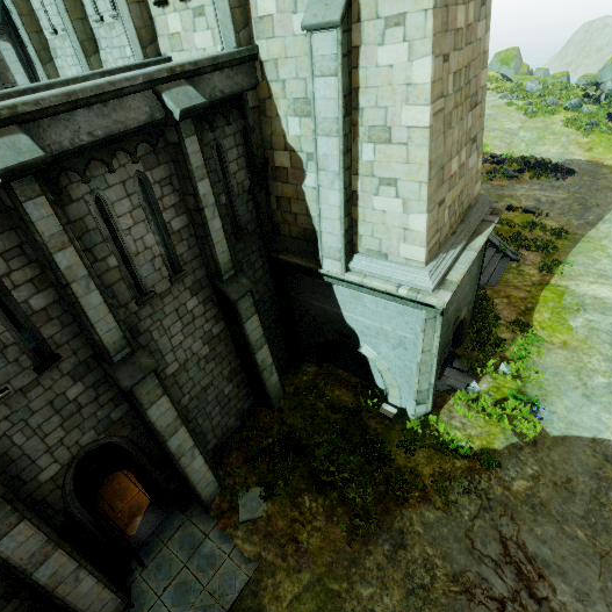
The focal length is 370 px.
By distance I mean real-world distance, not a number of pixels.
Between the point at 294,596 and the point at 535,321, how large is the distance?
39.6 ft

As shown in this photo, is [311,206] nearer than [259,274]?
Yes

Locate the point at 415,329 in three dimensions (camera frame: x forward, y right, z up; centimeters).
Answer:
(984, 279, -57)

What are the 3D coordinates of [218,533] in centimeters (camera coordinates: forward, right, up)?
(1020, -238, -609)

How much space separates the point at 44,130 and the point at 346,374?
10.9m

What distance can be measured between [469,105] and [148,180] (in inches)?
297

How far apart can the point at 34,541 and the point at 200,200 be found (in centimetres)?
736

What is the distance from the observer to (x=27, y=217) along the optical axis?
5.45 meters

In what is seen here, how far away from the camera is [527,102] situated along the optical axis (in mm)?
33621

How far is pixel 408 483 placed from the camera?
404 inches

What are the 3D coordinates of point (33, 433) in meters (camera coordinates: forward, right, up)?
(7.03, -5.31, -2.46)

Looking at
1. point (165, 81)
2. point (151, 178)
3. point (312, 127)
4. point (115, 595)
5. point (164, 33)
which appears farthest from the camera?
point (164, 33)

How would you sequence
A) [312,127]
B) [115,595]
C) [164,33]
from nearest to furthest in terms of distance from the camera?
1. [312,127]
2. [115,595]
3. [164,33]

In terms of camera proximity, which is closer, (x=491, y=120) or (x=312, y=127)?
(x=312, y=127)

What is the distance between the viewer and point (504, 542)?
375 inches

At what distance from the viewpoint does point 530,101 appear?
33.8 metres

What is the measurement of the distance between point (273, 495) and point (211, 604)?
106 inches

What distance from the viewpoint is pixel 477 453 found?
1083 cm

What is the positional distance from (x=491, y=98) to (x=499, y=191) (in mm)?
20150

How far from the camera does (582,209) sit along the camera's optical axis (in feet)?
69.4

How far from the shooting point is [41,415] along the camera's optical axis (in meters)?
7.06

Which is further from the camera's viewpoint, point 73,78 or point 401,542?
point 401,542

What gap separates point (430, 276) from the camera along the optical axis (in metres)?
8.70
